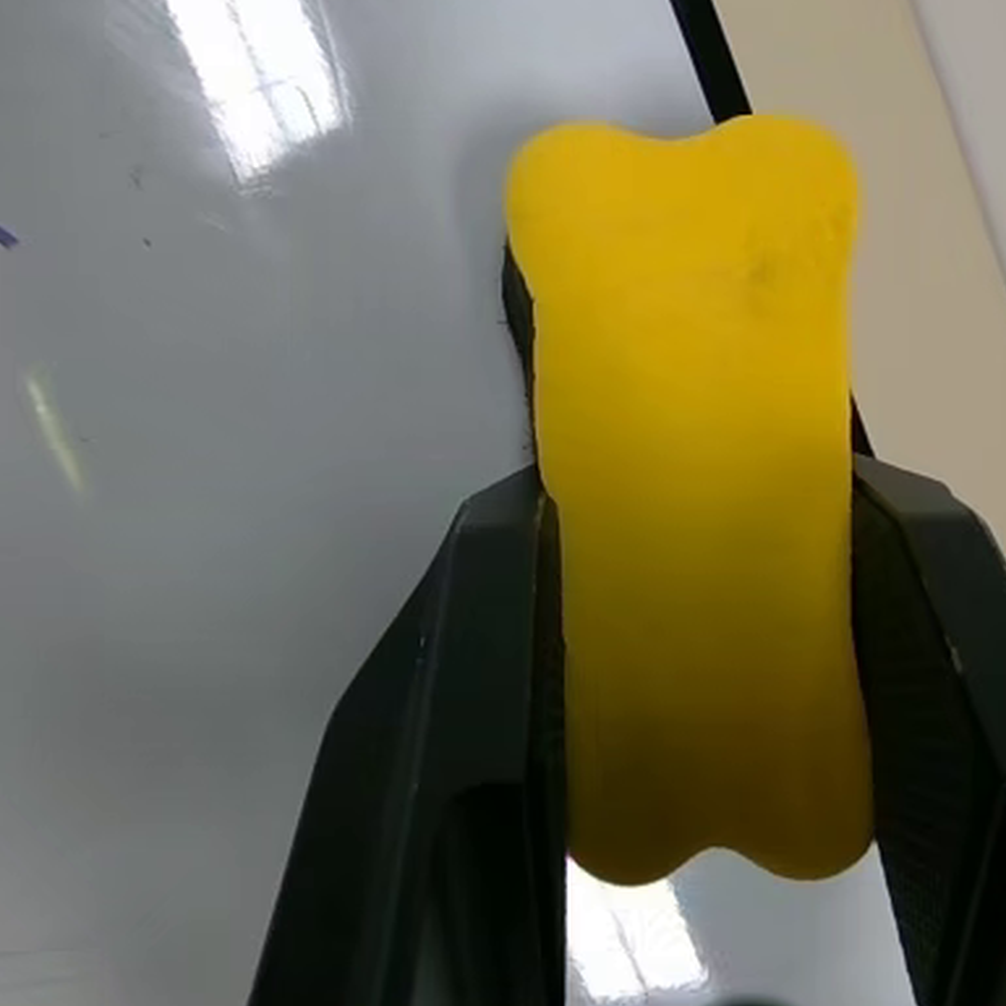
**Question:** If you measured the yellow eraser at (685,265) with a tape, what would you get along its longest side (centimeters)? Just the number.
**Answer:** 6.1

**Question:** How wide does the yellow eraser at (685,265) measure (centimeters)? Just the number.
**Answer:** 2.5

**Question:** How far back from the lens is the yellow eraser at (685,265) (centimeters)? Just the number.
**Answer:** 9.3

